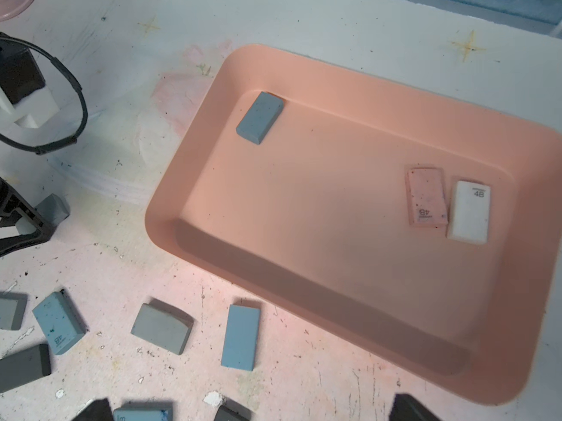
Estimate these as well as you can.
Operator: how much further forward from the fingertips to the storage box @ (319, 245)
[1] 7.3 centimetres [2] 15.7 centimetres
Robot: [2] 15.7 centimetres
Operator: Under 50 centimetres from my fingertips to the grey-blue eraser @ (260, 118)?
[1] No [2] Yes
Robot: [2] Yes
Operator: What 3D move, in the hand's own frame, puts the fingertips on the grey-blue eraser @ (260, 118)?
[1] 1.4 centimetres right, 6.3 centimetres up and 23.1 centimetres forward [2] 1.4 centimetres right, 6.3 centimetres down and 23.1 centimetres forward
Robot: [1] 1.4 centimetres right, 6.3 centimetres up and 23.1 centimetres forward
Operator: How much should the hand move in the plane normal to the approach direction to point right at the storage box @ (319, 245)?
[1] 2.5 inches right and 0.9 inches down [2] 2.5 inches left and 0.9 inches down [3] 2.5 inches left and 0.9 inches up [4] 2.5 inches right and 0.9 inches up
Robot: [1] 2.5 inches right and 0.9 inches down
